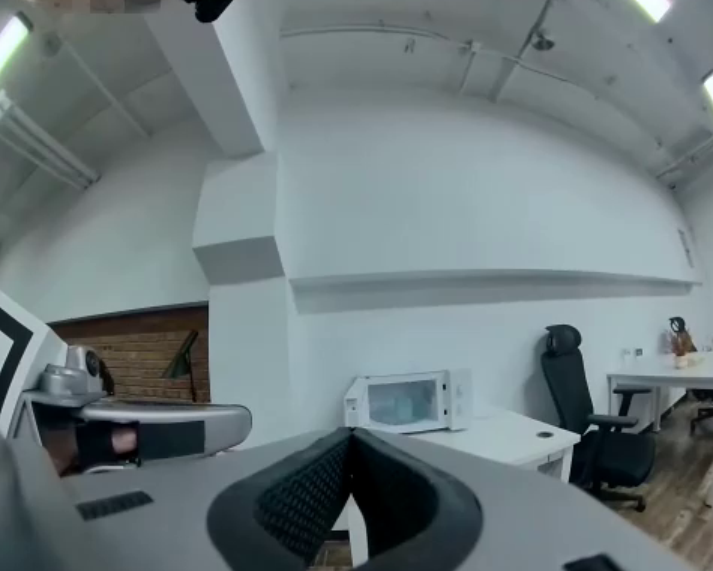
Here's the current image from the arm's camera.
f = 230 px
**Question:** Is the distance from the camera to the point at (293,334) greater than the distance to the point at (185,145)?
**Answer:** no

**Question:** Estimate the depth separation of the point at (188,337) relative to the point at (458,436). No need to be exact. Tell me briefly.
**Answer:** Roughly 329 millimetres.

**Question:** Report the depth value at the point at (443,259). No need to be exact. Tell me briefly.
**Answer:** Depth: 1066 millimetres.

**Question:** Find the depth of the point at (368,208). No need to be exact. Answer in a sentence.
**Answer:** It's 1136 millimetres away.

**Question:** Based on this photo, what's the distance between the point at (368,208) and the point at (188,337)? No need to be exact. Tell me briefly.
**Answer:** About 1148 millimetres apart.

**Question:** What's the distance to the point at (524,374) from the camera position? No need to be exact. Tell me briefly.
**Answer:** Estimated at 1046 millimetres.

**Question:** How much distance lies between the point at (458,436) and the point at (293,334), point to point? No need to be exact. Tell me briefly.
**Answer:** Just about 817 millimetres.

